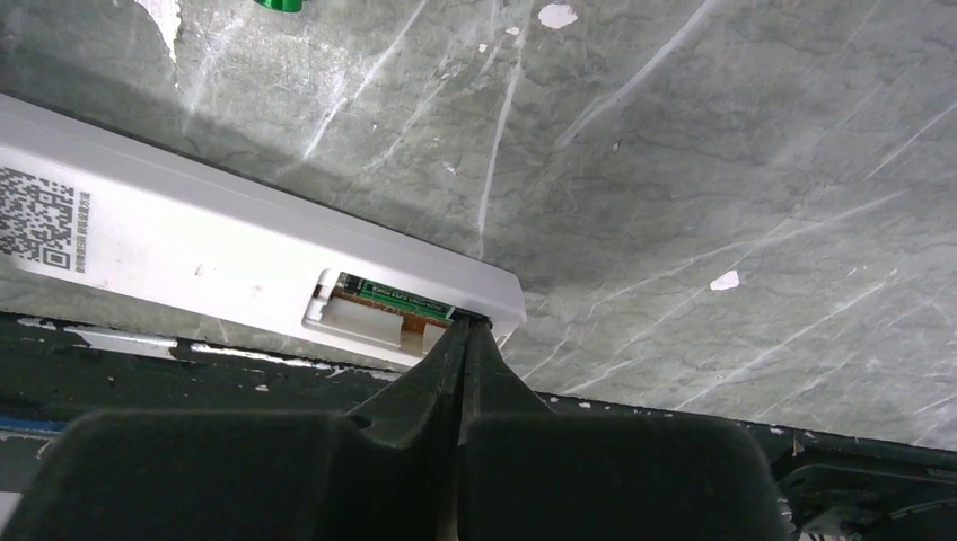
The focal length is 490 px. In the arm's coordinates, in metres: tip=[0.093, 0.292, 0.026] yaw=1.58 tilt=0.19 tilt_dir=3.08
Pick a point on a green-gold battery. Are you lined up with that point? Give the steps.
Green-gold battery: at (395, 300)
Spot straight below the gripper: (469, 289)
Error right in the image ≈ -0.021 m
Error up in the image ≈ 0.011 m, ignoring height (the point only appears below the landing spot because of the viewpoint)
Image right, in the arm's axes = (cos(yaw), sin(yaw)) = (cos(1.58), sin(1.58)) = (-0.009, 1.000)
Image up, in the arm's axes = (-sin(yaw), cos(yaw)) = (-1.000, -0.009)
Move = error right × image right + error up × image up = -0.021 × (-0.009, 1.000) + 0.011 × (-1.000, -0.009) = (-0.011, -0.021) m
Target = tip + move = (0.093, 0.292) + (-0.011, -0.021) = (0.082, 0.271) m
Length of the move = √((-0.011)² + (-0.021)²) = 0.024 m
Lined up (within 0.02 m)? 0.024 ≥ 0.02, so no
